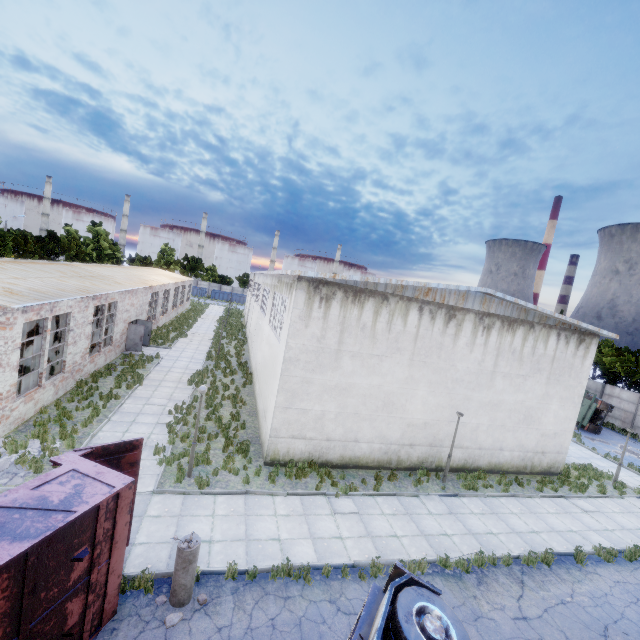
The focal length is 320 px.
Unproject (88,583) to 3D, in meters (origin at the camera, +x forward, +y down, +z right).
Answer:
(5.96, 4.91, -4.32)

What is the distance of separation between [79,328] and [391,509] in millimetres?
17362

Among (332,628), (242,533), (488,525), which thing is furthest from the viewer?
(488,525)

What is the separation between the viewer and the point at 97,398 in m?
16.4

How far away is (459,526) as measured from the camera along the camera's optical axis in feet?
38.8

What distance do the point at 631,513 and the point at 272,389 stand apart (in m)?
17.9

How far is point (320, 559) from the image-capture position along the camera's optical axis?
30.3 ft

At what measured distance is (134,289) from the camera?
24.9 metres

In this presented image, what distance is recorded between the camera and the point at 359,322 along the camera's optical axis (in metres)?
13.4

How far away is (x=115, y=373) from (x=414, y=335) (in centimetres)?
1722

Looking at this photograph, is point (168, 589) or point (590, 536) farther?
point (590, 536)

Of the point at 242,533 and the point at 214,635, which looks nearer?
the point at 214,635

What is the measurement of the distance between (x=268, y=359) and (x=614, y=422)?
33.4 meters

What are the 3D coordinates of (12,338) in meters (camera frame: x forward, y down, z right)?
(11.69, 0.68, -11.23)

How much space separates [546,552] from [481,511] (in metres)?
2.35

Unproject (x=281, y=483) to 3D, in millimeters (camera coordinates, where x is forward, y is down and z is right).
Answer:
(12375, 6323, -1489)

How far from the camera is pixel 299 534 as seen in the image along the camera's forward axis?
10.0 metres

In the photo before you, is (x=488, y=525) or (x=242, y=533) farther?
(x=488, y=525)

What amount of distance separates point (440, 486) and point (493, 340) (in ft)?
23.4

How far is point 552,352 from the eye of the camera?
1622 cm

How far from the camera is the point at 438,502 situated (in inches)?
511

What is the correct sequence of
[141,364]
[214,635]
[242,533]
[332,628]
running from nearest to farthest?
[214,635] < [332,628] < [242,533] < [141,364]

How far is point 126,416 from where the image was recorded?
15.2 metres
